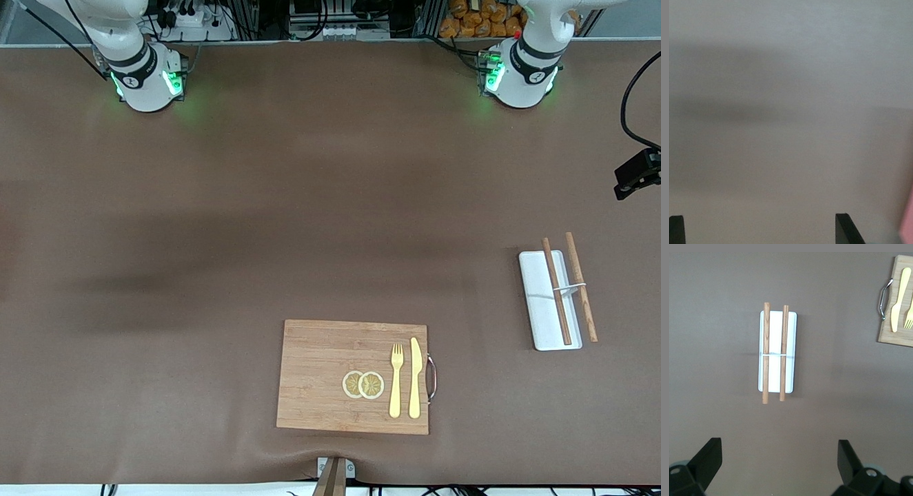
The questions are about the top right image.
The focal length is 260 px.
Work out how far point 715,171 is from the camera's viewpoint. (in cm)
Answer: 51.9 centimetres
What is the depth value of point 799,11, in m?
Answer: 0.436 metres
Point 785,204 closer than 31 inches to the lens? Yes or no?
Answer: Yes
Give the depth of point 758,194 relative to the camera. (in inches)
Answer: 21.3 inches
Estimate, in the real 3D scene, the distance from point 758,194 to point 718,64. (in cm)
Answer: 27.9 centimetres
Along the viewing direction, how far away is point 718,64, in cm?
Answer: 45.4 centimetres
